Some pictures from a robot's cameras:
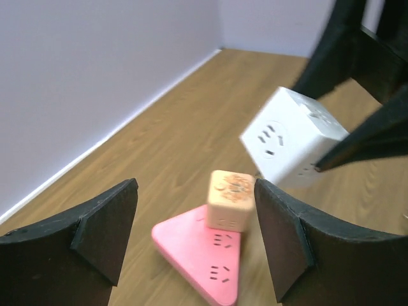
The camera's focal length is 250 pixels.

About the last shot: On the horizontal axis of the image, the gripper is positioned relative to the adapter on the left.
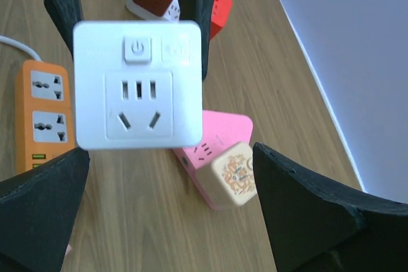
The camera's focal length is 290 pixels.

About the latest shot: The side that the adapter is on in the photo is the left.
